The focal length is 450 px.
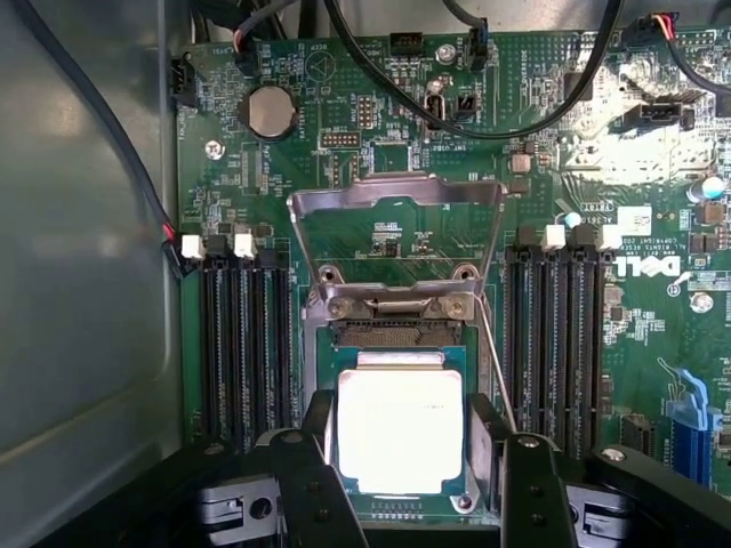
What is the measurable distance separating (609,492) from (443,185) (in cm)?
8.1

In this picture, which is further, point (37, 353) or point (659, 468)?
point (37, 353)

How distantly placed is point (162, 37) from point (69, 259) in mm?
104

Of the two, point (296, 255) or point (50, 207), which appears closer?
point (50, 207)

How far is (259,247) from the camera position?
0.608ft

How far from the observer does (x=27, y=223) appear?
0.11m

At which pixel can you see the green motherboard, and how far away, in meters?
(377, 115), 0.182 meters

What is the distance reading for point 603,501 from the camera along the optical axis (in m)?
0.09

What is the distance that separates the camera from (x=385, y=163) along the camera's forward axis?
7.19 inches

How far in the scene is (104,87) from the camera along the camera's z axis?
0.14 meters

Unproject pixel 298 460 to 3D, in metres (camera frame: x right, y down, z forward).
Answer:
(-0.014, 0.039, 0.097)

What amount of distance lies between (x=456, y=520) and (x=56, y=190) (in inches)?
7.39

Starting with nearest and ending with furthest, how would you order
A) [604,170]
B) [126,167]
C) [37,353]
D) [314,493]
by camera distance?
[314,493]
[37,353]
[126,167]
[604,170]

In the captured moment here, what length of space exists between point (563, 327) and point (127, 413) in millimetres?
167

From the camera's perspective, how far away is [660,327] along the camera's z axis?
17.9 cm

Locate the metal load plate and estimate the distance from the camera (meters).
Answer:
[398,193], 0.124 meters

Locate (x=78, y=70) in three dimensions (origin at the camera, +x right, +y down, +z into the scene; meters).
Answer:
(-0.082, -0.060, 0.127)

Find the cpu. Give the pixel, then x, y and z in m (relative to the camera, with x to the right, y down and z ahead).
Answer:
(400, 425), at (0.011, 0.045, 0.139)

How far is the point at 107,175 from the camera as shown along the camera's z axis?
0.479ft

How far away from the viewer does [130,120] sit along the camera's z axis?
15.9 cm

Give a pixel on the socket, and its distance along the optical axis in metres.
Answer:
(395, 333), 0.179 metres
